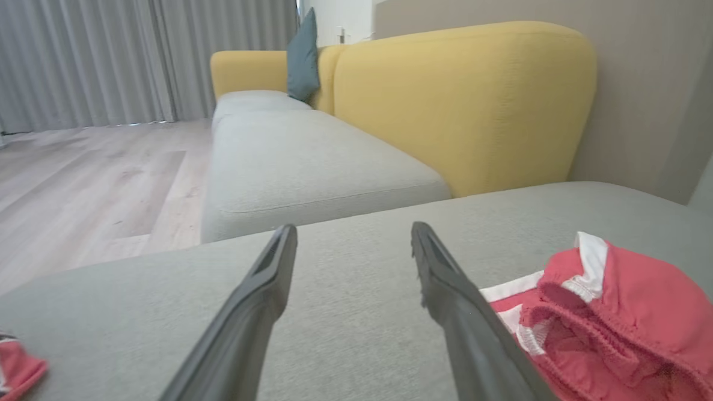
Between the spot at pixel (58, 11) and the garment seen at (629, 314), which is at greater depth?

The spot at pixel (58, 11)

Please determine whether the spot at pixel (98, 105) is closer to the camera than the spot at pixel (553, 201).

No

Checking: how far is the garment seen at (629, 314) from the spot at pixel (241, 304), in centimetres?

26.8 cm

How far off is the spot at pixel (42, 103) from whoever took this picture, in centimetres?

271.4 cm

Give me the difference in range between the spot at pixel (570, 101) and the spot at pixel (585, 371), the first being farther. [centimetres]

46.9 cm

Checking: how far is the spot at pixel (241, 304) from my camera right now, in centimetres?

6.8 cm

